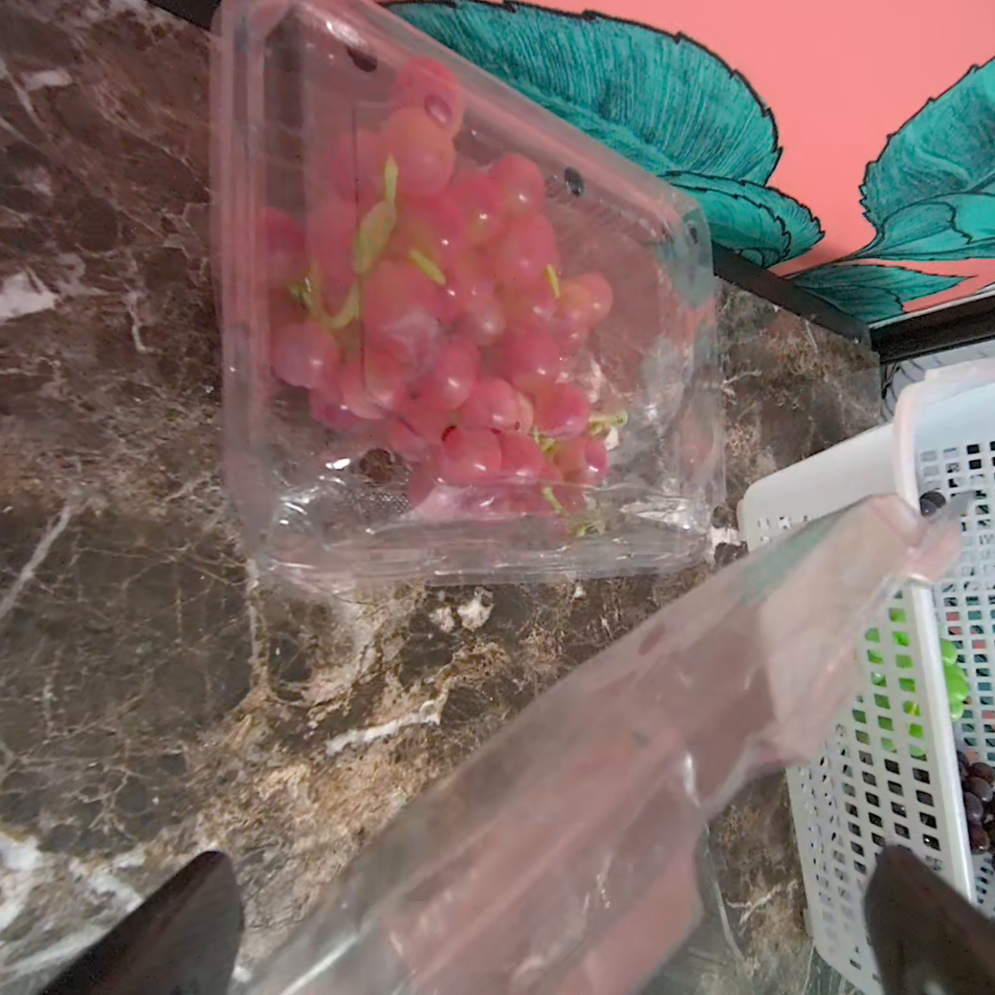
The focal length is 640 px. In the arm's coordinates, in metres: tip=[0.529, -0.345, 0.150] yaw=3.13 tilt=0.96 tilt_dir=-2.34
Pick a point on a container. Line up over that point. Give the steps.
Container: pixel (515, 441)
Where the gripper would land: (238, 766)
Offset right in the image ≈ 0.061 m
Offset up in the image ≈ 0.092 m
Image right, in the arm's axes = (cos(yaw), sin(yaw)) = (cos(3.13), sin(3.13)) = (-1.000, 0.012)
Image up, in the arm's axes = (-sin(yaw), cos(yaw)) = (-0.012, -1.000)
Move = offset right × image right + offset up × image up = 0.061 × (-1.000, 0.012) + 0.092 × (-0.012, -1.000) = (-0.062, -0.091) m
New position = tip + move = (0.529, -0.345) + (-0.062, -0.091) = (0.467, -0.436) m
Length of the move = √((-0.062)² + (-0.091)²) = 0.110 m
Lined up to begin with (within 0.02 m)? 0.110 ≥ 0.02, so no
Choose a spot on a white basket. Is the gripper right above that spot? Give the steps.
White basket: pixel (878, 795)
Where the gripper would land: (238, 766)
Offset right in the image ≈ 0.288 m
Offset up in the image ≈ -0.041 m
Image right, in the arm's axes = (cos(yaw), sin(yaw)) = (cos(3.13), sin(3.13)) = (-1.000, 0.012)
Image up, in the arm's axes = (-sin(yaw), cos(yaw)) = (-0.012, -1.000)
Move = offset right × image right + offset up × image up = 0.288 × (-1.000, 0.012) + (-0.041) × (-0.012, -1.000) = (-0.288, 0.044) m
New position = tip + move = (0.529, -0.345) + (-0.288, 0.044) = (0.241, -0.301) m
Length of the move = √((-0.288)² + 0.044²) = 0.291 m
Lined up (within 0.02 m)? 0.291 ≥ 0.02, so no
